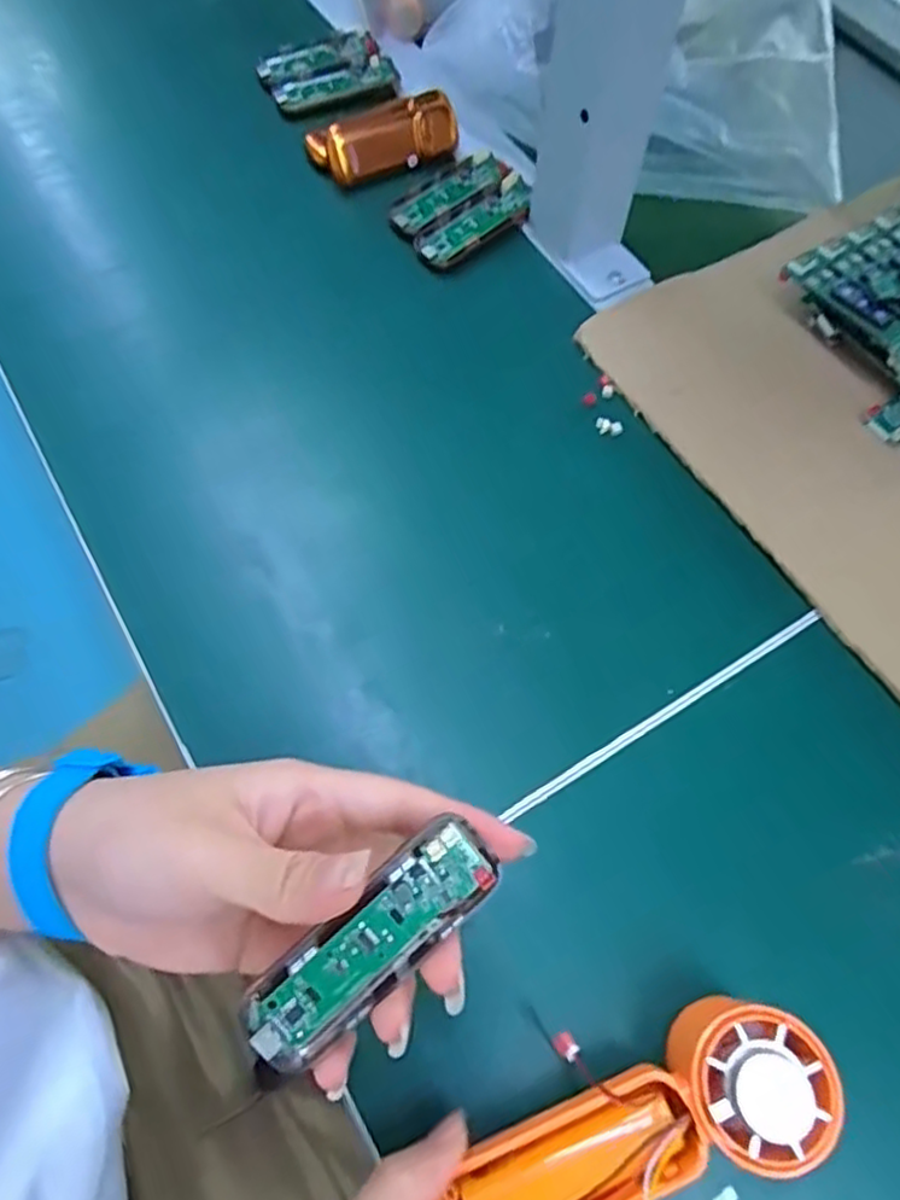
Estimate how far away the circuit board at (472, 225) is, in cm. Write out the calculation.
Edges: (419, 260), (530, 191)
Physical size ≈ 7.6 cm
Size in pixels = sqrt((530 - 419)^2 + (260 - 191)^2) = 131 px
Focal length ≈ 740 px
Depth = focal length * physical size / size in pixels = 740 * 7.6 / 131 = 42.9 cm
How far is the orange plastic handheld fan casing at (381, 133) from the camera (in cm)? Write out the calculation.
Edges: (312, 163), (455, 115)
Physical size ≈ 9.3 cm
Size in pixels = sqrt((455 - 312)^2 + (163 - 115)^2) = 151 px
Depth = focal length * physical size / size in pixels = 740 * 9.3 / 151 = 45.6 cm
